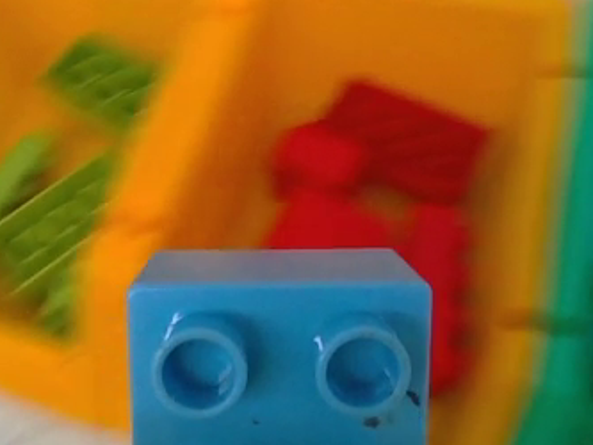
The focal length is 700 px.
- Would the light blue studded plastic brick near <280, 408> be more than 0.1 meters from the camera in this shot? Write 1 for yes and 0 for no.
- 0
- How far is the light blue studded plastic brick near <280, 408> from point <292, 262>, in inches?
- approximately 0.7 inches
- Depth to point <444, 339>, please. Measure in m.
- approximately 0.237 meters
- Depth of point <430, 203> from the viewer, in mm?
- approximately 280 millimeters
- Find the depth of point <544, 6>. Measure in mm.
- approximately 243 millimeters
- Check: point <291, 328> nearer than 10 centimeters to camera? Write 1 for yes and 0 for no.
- 1
